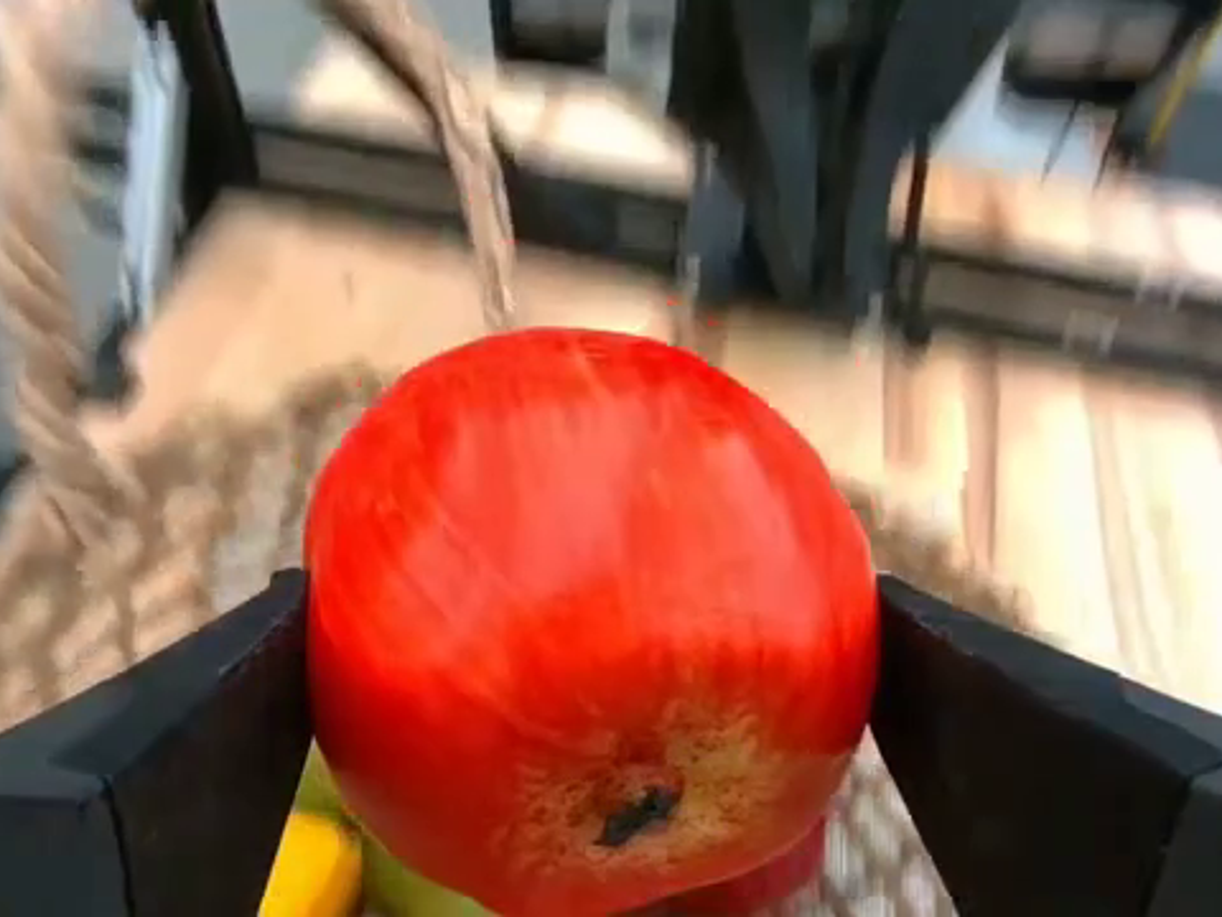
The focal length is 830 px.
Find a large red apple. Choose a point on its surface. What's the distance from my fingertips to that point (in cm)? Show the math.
Where the fingertips would meet: pixel (602, 606), depth ≈ 10.9 cm
Large red apple: pixel (586, 612), depth ≈ 7.9 cm
Ahead = object depth - fingertip depth = 7.9 - 10.9 = -3.0 cm
Right of the fingertips ≈ -0.4 cm
Down from the fingertips ≈ -0.4 cm
Straight-line distance = √(ahead² + right² + down²) = √((-3.0)² + (-0.4)² + (-0.4)²) = 3.1 cm
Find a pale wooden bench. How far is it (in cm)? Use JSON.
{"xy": [1136, 533], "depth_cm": 42.8}
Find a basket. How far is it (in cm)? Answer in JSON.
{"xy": [449, 128], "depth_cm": 19.0}
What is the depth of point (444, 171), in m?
0.538
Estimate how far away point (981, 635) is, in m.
0.084
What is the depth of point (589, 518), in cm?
8.3
